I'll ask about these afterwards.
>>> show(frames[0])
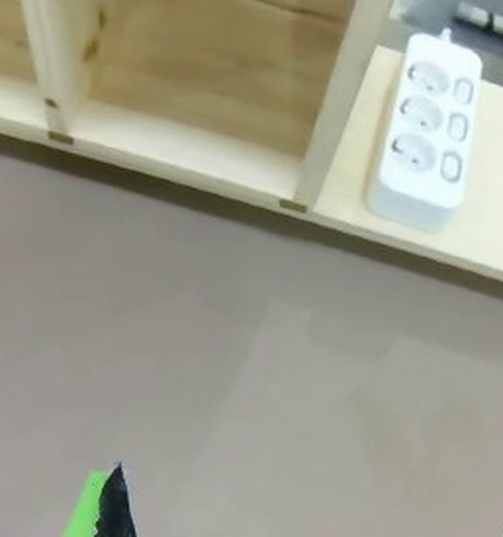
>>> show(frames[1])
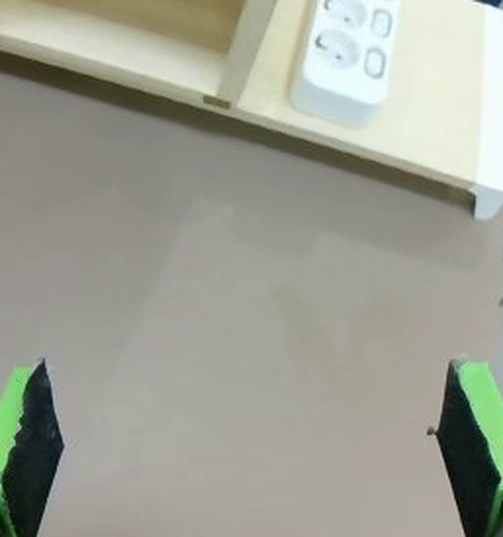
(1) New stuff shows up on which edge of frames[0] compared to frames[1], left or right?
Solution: left
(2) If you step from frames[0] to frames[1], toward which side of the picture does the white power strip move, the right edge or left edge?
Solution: left edge
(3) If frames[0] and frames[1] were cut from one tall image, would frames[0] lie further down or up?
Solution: up
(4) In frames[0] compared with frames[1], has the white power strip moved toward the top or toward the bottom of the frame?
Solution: toward the bottom
